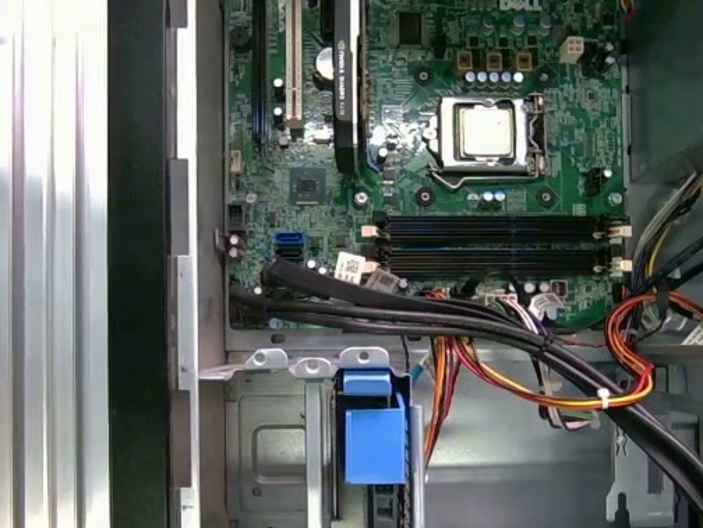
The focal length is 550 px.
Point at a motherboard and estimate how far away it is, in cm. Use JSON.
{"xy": [423, 145], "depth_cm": 33.8}
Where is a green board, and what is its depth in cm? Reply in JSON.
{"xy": [407, 78], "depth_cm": 33.9}
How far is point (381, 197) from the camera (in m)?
0.34
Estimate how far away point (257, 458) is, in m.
0.34
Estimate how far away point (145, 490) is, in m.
0.17
